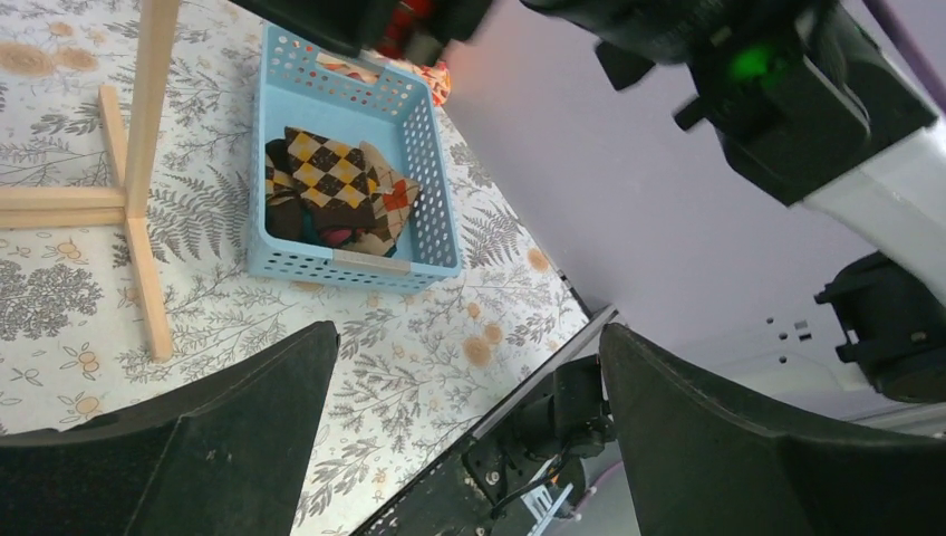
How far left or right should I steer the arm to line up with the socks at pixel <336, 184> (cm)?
14.5 to the left
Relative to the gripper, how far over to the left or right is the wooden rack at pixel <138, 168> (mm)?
250 to the left
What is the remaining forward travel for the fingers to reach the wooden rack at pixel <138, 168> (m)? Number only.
0.207
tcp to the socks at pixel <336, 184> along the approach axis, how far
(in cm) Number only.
31.3
